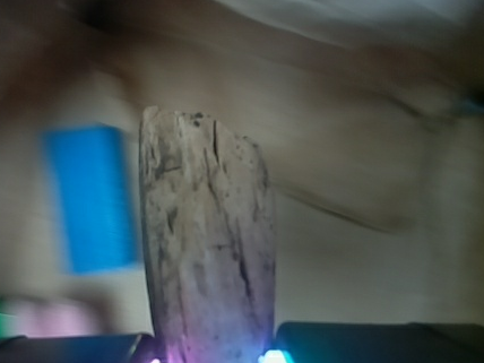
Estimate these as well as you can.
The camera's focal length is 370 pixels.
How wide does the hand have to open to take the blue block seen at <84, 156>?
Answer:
I'd estimate 28 mm.
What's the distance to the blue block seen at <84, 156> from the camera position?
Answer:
It's 151 mm away.
